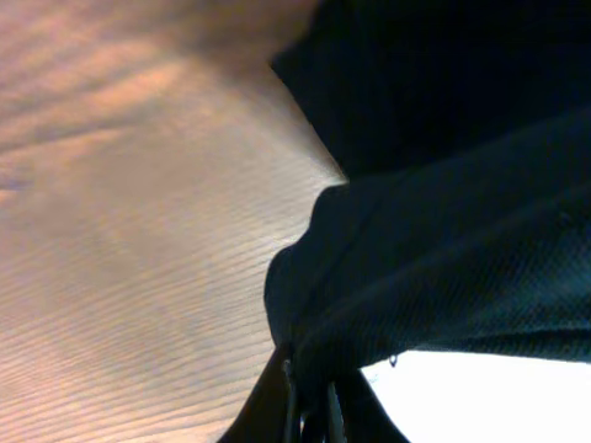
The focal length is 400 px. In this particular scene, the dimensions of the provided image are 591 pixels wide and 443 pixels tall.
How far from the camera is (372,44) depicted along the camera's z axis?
17.2 cm

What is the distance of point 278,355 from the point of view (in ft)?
0.28

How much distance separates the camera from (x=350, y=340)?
7.8cm

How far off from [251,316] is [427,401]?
0.12 m

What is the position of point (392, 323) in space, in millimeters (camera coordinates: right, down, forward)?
(19, 20, 77)

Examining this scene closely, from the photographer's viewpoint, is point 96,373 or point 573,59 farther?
point 96,373

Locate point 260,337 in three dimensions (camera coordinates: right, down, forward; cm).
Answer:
(-2.0, 6.8, 23.4)

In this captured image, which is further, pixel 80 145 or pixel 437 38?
pixel 80 145

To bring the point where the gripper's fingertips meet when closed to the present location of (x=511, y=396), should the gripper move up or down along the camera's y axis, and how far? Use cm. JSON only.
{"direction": "down", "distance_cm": 7.1}

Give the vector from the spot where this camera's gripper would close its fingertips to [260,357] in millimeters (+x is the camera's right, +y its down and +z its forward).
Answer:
(-24, 47, 144)

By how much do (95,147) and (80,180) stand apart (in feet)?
0.07

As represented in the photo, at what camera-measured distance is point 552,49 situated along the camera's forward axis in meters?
0.16

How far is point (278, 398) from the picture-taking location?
66mm

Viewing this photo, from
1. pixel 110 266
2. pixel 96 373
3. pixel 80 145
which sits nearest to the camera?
pixel 80 145

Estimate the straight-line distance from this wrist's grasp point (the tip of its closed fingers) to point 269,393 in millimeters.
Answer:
29

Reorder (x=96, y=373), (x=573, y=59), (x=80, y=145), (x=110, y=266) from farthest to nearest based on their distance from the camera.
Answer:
(x=96, y=373), (x=110, y=266), (x=80, y=145), (x=573, y=59)

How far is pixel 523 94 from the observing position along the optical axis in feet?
0.55

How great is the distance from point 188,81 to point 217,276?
0.10 metres

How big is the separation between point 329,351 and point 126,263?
0.18 m

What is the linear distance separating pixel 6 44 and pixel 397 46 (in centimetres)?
17.9

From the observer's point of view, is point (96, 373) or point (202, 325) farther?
point (96, 373)

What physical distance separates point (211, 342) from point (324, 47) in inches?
6.82

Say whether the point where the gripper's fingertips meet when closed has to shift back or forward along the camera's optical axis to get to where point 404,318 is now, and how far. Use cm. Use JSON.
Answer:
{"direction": "back", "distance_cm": 1.8}

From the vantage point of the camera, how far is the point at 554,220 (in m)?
0.07

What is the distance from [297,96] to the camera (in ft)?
0.60

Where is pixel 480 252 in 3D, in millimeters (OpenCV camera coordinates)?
(36, 6, 76)

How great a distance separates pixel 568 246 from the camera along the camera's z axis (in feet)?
0.22
